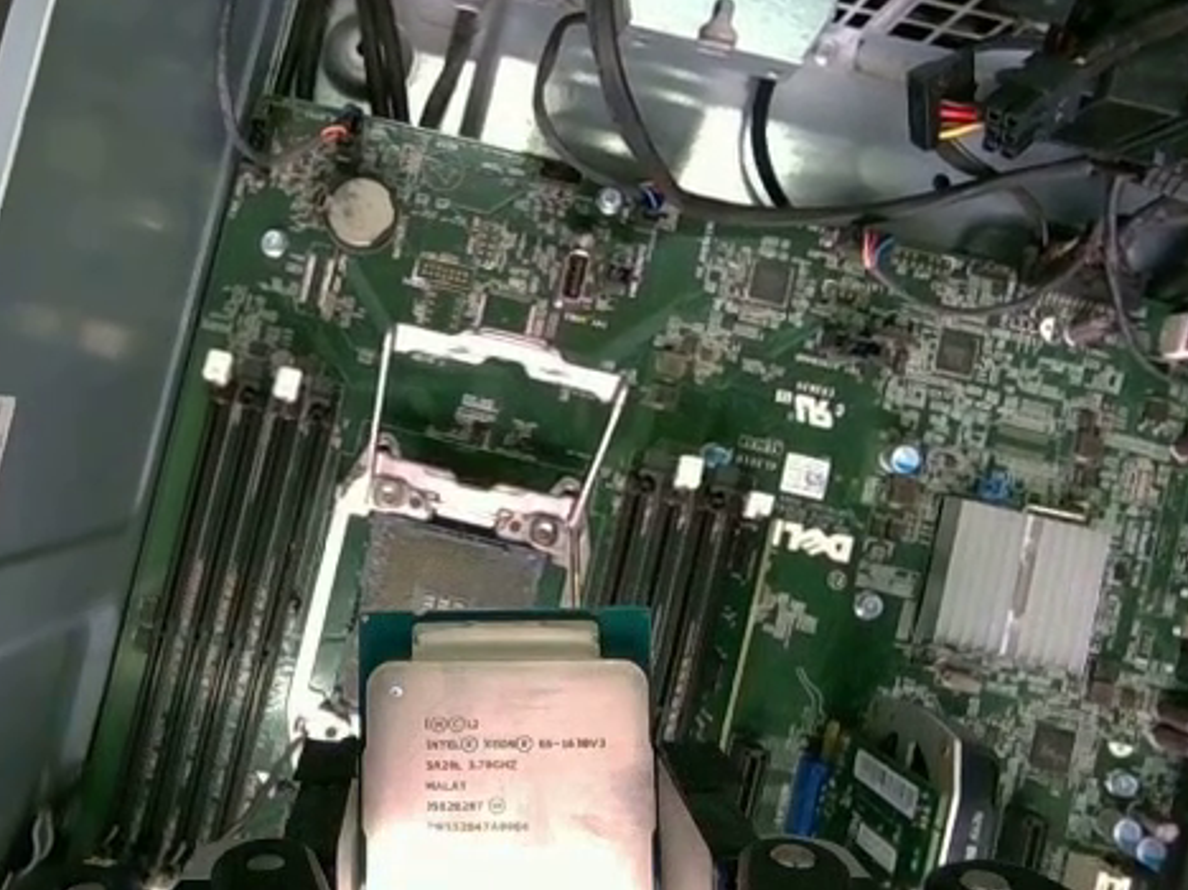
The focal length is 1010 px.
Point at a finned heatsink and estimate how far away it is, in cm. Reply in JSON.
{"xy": [1023, 588], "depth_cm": 28.0}
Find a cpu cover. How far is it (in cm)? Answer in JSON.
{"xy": [494, 403], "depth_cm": 29.8}
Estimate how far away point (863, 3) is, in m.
0.29
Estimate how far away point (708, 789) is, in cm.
13.0
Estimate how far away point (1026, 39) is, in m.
0.25
